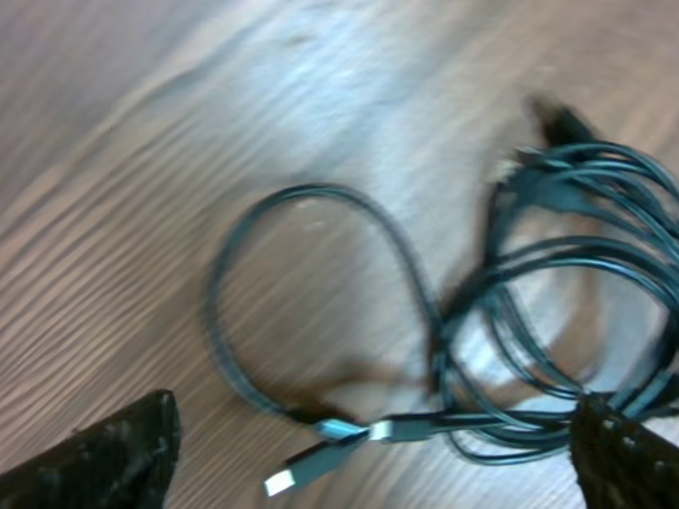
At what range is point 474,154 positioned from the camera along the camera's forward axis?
0.21 meters

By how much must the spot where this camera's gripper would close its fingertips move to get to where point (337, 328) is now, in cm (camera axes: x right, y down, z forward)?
(-0.9, 0.2, 12.9)

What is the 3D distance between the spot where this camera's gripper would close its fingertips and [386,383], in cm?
13.9

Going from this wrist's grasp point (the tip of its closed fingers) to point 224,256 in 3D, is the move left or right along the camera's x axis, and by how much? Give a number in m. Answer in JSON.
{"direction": "left", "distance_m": 0.060}

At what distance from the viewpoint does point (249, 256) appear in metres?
0.21

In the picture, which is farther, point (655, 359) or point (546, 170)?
point (655, 359)

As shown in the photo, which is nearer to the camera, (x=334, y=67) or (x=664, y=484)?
(x=664, y=484)

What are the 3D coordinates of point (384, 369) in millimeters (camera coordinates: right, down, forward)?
(23, 57, 228)

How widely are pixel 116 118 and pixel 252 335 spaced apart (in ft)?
0.36

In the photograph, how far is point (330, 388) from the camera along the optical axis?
229 millimetres

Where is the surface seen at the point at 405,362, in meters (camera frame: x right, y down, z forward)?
(0.033, 0.054, 0.228)

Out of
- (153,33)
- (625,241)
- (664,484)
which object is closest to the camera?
(664,484)

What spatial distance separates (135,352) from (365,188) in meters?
0.13

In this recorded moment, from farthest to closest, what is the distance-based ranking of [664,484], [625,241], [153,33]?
[625,241] > [153,33] > [664,484]

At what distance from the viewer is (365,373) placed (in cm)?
22.8

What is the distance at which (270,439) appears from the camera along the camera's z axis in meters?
0.23

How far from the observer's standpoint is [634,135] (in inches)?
8.45

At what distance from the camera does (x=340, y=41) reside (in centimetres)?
20.1

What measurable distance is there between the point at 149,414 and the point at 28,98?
0.571ft

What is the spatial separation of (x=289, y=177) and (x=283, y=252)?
3.4 centimetres

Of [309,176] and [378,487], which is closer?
[309,176]

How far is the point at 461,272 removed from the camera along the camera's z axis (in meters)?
0.22

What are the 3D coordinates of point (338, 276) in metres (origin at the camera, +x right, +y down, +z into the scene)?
(0.000, 0.010, 0.219)

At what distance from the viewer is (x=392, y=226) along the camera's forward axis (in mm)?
216

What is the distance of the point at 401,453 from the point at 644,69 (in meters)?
0.23

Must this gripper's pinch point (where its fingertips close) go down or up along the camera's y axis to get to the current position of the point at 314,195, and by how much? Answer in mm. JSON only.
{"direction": "up", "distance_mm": 61}

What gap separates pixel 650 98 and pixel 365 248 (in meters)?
0.16
